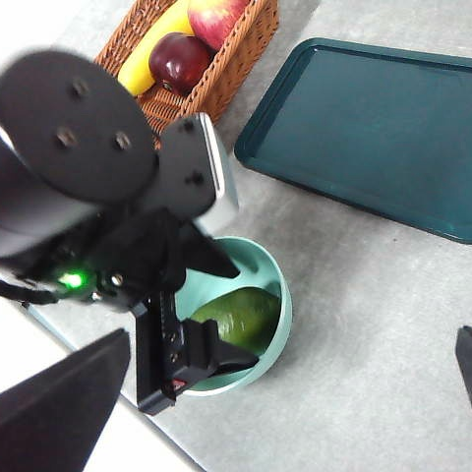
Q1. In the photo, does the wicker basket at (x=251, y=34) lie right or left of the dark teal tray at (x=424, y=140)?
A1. left

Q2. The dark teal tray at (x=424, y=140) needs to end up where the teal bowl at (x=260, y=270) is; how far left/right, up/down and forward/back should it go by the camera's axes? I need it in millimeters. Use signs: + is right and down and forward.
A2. [-139, +110, -17]

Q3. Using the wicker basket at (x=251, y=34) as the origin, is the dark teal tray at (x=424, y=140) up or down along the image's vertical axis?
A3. down

